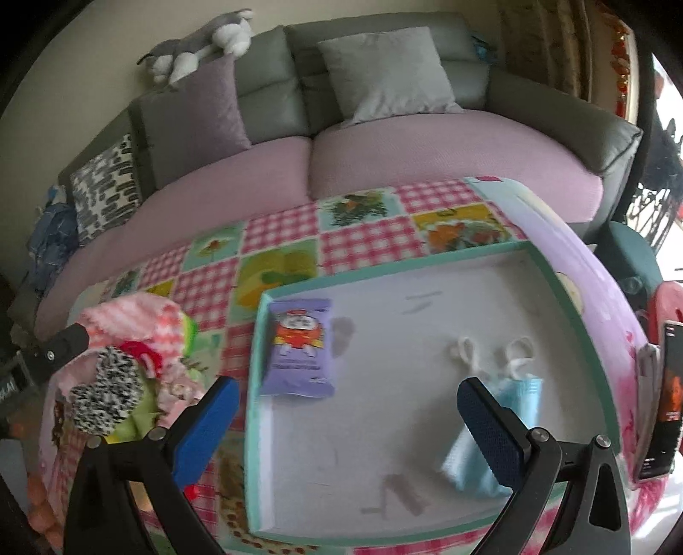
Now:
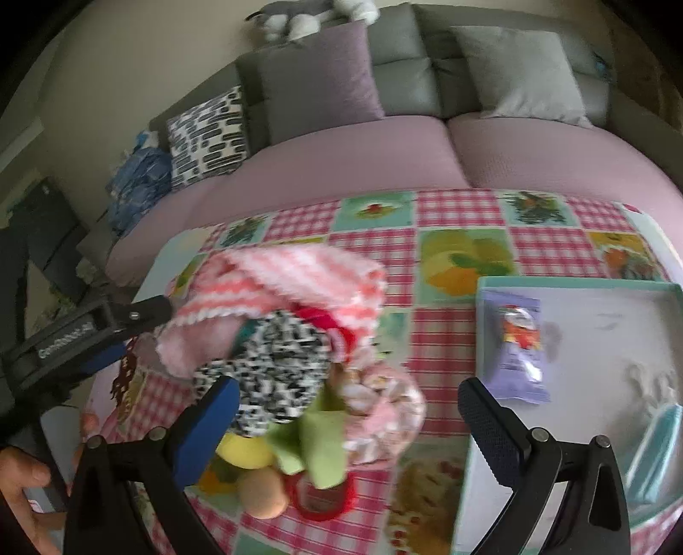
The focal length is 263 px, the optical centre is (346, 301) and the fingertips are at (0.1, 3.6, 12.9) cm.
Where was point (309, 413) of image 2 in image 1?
[135, 415]
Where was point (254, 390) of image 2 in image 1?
[100, 400]
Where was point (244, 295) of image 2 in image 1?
[96, 339]
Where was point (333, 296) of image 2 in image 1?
[144, 330]
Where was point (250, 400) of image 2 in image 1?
[98, 407]
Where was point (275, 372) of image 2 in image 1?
[113, 388]
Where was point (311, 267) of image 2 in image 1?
[132, 311]
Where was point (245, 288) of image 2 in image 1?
[96, 334]
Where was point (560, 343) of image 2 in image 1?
[352, 335]
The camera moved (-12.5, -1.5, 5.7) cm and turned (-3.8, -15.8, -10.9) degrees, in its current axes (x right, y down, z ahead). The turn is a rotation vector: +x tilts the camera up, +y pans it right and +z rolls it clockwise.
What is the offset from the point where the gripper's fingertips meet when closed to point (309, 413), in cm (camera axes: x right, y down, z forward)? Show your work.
Match in image 1: (135, 415)
Lens distortion: too large to triangulate
Depth ~ 15.1 cm
Right of the camera ~ -2.2 cm
Down from the camera ~ 6.9 cm
Offset = (right, down, depth) - fingertips = (-2.2, 6.9, 15.1) - (0.1, 3.6, 12.9) = (-2.3, 3.3, 2.2) cm
Between the fingers? no
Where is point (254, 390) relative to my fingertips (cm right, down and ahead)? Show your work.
Match in image 1: (100, 400)
Lens distortion: too large to triangulate
Depth ~ 14.1 cm
Right of the camera ~ -5.3 cm
Down from the camera ~ 5.2 cm
Offset = (right, down, depth) - fingertips = (-5.3, 5.2, 14.1) - (0.1, 3.6, 12.9) = (-5.4, 1.6, 1.2) cm
Between the fingers? no
